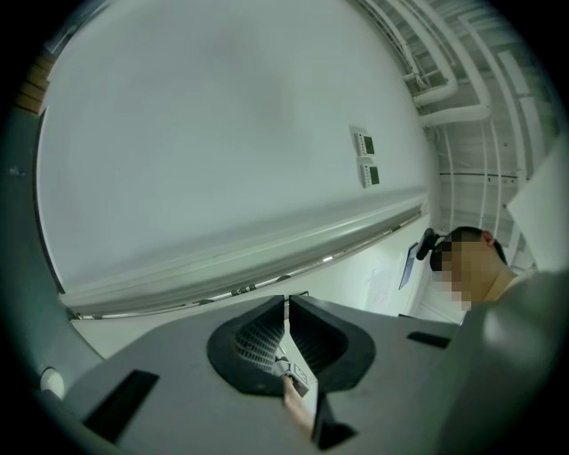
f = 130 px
Prompt: how far is the spot at (272, 115) from the spot at (289, 188) in real life
I need it in mm. Just the number.
Response: 197

Prompt: Distance of the spot at (272, 115) from the lens (mm)? Just the number.
Response: 277

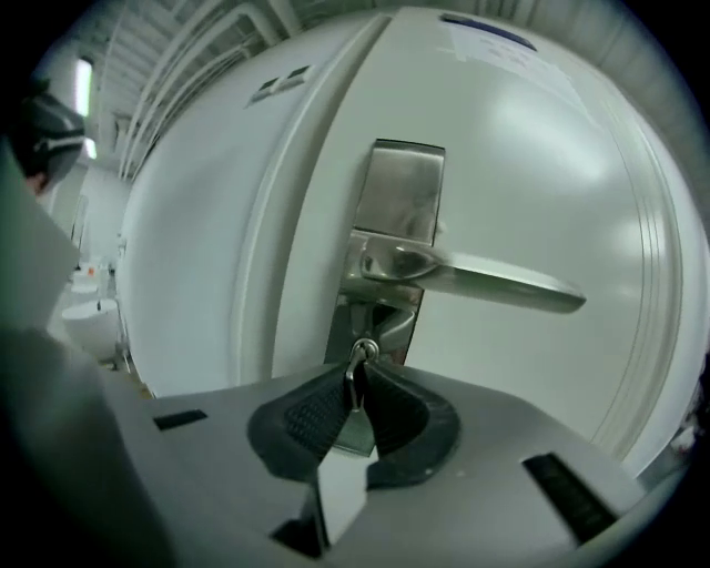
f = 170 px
Prompt: how far is the spot at (293, 219) from the spot at (490, 227) in real life
I need it in mm. Just the number.
Response: 197

Prompt: Distance of the spot at (293, 219) from the lens (mm)? Just the number.
Response: 178

